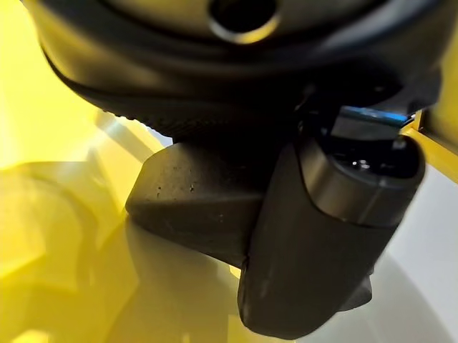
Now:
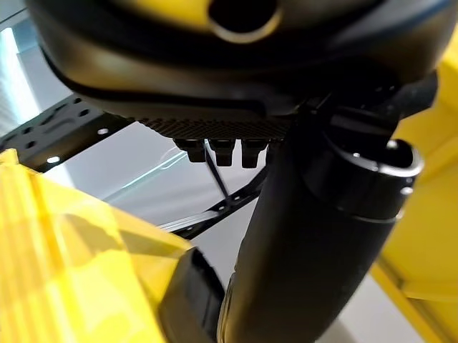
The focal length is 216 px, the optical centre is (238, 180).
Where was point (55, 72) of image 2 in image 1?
on the gripper
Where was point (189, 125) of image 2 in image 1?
on the gripper
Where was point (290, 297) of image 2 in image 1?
on the gripper
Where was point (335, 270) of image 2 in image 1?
on the gripper
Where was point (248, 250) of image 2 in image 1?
on the gripper
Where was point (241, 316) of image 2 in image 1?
on the gripper
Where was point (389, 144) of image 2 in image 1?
on the gripper
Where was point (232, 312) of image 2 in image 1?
on the gripper
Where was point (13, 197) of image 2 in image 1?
out of view
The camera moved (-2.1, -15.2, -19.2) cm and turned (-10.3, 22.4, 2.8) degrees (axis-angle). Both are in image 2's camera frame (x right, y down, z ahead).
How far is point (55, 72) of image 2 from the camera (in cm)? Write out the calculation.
Same point in image 1: it moves with the camera, so can't triangulate
Depth ≈ 5.4 cm
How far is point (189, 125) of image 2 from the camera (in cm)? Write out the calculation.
Same point in image 1: it moves with the camera, so can't triangulate
Depth ≈ 7.3 cm
